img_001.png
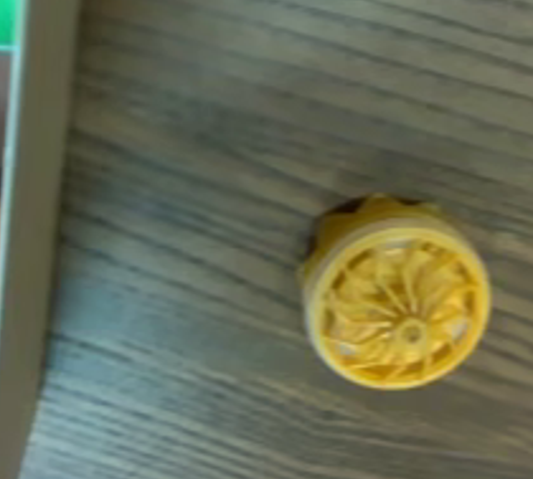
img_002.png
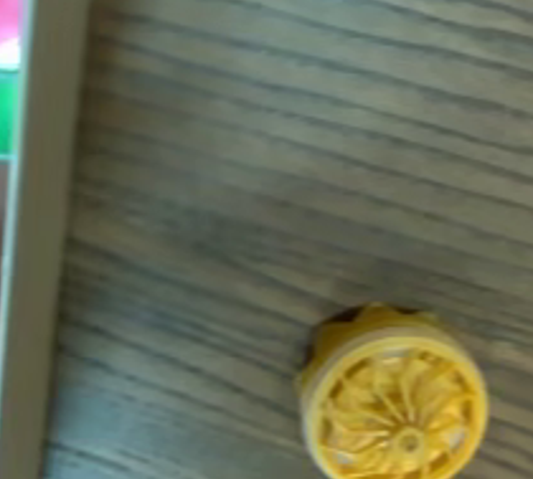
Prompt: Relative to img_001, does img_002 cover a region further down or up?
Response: Up.

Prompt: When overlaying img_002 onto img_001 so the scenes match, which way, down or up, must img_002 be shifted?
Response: Up.

